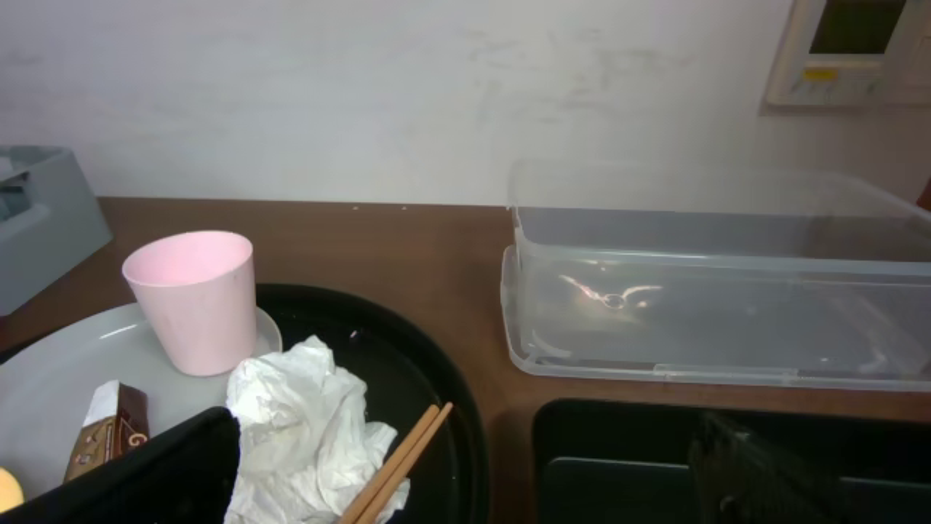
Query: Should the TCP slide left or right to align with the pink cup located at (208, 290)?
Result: left
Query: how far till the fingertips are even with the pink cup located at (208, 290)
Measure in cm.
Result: 18.4 centimetres
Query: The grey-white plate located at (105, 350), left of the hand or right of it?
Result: left
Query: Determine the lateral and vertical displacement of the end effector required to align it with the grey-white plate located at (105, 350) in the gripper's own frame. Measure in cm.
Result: left: 27.1 centimetres and down: 13.8 centimetres
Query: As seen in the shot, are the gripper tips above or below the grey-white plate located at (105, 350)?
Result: below
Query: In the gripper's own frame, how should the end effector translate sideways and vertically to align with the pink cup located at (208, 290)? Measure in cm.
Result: left: 15.7 centimetres and down: 6.6 centimetres
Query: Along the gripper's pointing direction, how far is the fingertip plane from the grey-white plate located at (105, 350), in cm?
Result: 22.0 centimetres
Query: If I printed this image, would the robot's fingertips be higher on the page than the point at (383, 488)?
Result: yes
